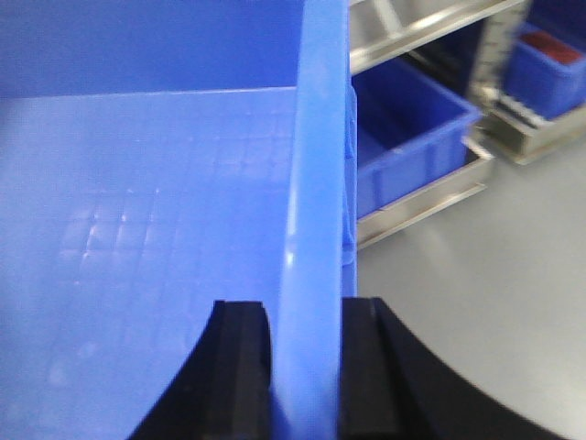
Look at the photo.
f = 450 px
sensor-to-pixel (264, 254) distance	289 mm.
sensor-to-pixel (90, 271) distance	299 mm.
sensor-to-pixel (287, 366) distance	102 mm.
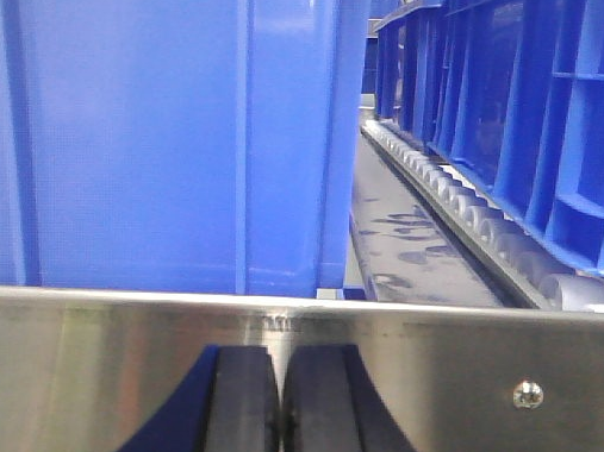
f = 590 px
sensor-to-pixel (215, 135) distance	198 mm.
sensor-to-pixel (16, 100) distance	181 mm.
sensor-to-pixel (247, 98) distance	182 mm.
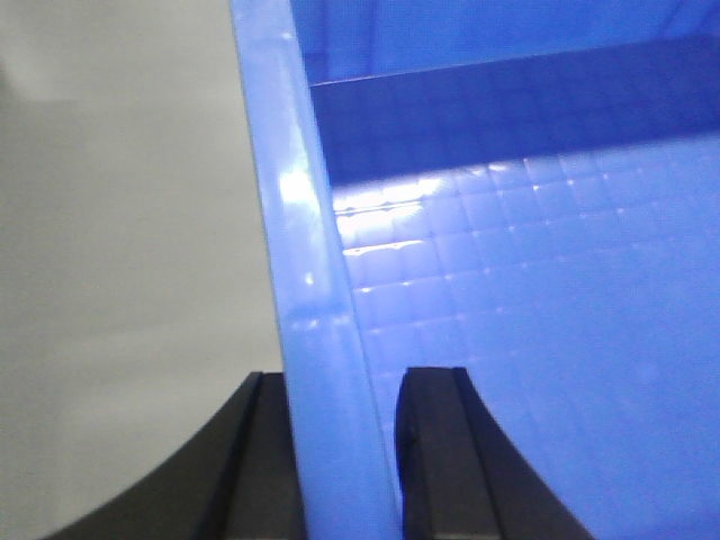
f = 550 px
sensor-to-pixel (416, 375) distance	103 mm.
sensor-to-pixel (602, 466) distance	241 mm.
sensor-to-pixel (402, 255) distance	280 mm.
